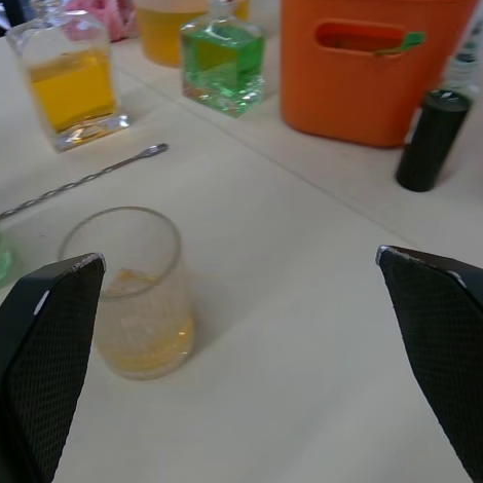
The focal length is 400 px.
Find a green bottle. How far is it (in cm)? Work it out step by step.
Pixel: (222, 46)
Opposite edges: (181, 53), (262, 53)
Apparent size = 262 − 181 = 81 px
Real size ≈ 9.7 cm
Depth = focal length × real size / apparent size = 400 × 9.7 / 81 = 47.9 cm
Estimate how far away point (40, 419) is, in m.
0.065
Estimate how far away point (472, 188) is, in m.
0.371
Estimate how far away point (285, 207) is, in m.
0.372
